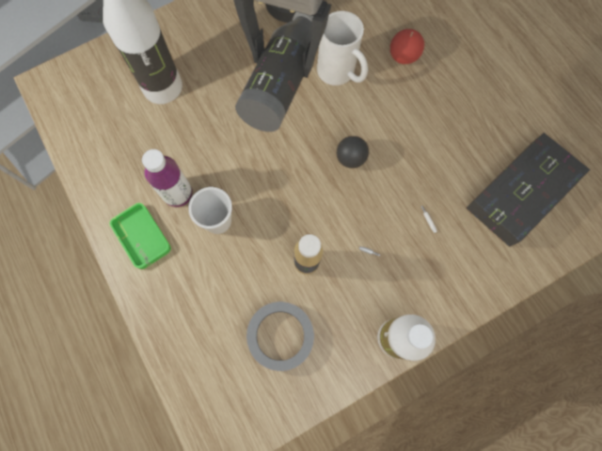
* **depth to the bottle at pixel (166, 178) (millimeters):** 665
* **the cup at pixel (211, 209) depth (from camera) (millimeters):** 766
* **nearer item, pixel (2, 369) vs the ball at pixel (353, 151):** ball at pixel (353, 151)
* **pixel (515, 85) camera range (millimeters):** 851
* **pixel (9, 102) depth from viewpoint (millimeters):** 1463
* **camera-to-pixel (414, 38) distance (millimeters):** 807
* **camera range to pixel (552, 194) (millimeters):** 752
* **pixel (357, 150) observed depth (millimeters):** 749
